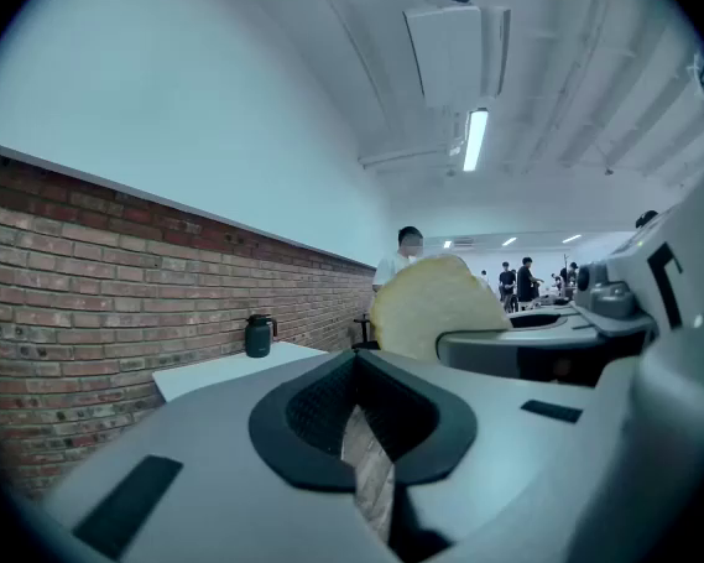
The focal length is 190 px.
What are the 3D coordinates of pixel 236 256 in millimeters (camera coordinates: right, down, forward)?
(-610, -123, 895)

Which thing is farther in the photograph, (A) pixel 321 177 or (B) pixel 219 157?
(A) pixel 321 177

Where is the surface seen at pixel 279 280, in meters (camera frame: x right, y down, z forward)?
(-0.481, -0.004, 1.186)

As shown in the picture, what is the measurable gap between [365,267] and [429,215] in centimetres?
182.6

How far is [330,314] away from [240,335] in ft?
3.175

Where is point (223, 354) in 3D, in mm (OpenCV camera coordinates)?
(-650, 381, 821)

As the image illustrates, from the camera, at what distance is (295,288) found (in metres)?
1.332

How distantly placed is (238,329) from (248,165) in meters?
0.852

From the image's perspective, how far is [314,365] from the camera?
0.307ft

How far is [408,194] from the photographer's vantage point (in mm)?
3363

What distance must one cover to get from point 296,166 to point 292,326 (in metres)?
1.110

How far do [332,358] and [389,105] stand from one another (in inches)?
101.96

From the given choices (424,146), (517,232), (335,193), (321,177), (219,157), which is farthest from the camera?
(517,232)

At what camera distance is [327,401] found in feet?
0.273

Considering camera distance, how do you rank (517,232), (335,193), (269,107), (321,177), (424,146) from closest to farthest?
(269,107), (321,177), (335,193), (424,146), (517,232)

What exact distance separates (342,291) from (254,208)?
4.382 feet

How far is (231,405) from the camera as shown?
0.058 metres

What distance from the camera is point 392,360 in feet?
0.318

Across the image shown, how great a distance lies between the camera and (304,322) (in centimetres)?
143.8

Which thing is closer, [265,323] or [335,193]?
[265,323]

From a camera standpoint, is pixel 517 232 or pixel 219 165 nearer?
pixel 219 165

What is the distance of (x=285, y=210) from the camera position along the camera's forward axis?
1027 mm

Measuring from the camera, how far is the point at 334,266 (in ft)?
6.071
